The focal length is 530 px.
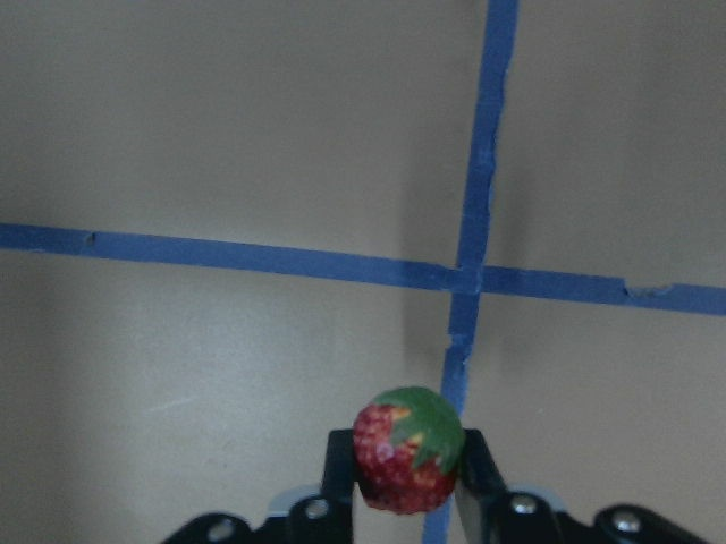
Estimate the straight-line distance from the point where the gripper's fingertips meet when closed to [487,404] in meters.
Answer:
0.05

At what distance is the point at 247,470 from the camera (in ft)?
0.67

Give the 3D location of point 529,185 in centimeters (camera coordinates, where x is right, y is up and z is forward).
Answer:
(5.6, 3.0, 18.0)

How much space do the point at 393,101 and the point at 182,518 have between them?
17.9cm

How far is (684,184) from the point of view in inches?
6.96

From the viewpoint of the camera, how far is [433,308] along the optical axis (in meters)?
0.19

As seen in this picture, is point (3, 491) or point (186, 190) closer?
point (186, 190)

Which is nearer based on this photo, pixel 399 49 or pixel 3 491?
pixel 399 49

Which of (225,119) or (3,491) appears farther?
(3,491)

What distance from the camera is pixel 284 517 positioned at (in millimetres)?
118

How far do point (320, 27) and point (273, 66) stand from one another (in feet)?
0.07

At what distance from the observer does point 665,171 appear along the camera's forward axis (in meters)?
0.18

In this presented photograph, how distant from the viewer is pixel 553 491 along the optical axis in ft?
0.63

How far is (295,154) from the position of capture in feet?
0.60

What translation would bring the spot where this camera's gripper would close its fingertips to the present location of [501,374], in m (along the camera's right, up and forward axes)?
(0.038, 0.021, 0.031)

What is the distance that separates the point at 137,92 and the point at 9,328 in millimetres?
103

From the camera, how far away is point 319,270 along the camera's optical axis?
18.9 centimetres

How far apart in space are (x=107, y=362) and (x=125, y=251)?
0.04 m

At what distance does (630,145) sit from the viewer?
0.18 m

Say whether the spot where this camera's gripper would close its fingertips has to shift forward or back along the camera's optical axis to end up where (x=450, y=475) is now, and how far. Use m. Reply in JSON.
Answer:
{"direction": "back", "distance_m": 0.028}

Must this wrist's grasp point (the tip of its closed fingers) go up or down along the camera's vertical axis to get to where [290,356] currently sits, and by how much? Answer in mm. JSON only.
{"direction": "up", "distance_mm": 27}

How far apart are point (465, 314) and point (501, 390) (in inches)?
1.25

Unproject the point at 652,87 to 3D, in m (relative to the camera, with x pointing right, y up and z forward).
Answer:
(0.095, 0.061, 0.172)

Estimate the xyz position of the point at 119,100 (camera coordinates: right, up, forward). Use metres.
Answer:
(-0.086, 0.061, 0.184)

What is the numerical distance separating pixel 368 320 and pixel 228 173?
72 millimetres
